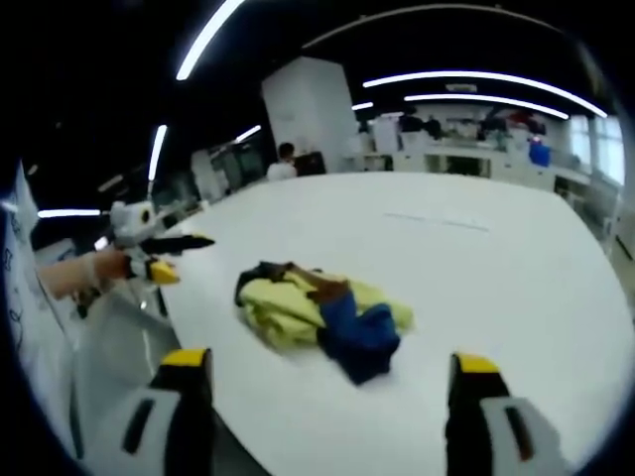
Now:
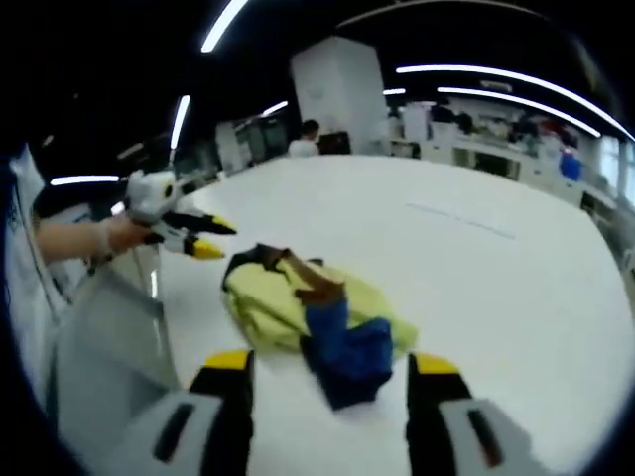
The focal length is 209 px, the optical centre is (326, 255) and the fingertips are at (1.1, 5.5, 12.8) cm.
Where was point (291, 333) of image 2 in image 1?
[308, 328]
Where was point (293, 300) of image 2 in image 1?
[307, 301]
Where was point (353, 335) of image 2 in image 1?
[362, 319]
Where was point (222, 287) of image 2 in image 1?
[235, 301]
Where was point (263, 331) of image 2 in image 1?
[285, 330]
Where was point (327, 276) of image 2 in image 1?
[330, 278]
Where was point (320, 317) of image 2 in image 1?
[332, 311]
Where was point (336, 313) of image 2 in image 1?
[345, 305]
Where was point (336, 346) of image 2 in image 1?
[349, 331]
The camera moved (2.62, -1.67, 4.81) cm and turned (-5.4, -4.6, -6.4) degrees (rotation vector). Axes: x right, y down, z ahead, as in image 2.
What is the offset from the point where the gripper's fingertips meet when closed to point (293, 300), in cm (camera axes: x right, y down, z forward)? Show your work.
Match in image 1: (307, 301)
Lens distortion: small
With the camera's turn undone = (307, 301) rotated by (5.4, 4.6, 6.4) degrees = (320, 279)
Shift in x = 320 - 293 = 27 px
Pixels from centre = 320 - 326 = -6 px
Depth = (focal length * move right - pixels from centre * move ahead) / shift = (209 * 2.62 - (-6) * 4.81) / 27 = (547.58 - (-28.86)) / 27 = 576.44 / 27 = 21.3 cm
Right of the camera ~ -3.5 cm
Down from the camera ~ 4.8 cm
From the fingertips = (right, down, depth) - fingertips = (-3.5, 4.8, 21.3) - (1.1, 5.5, 12.8) = (-4.6, -0.7, 8.5) cm
Between the fingers? no
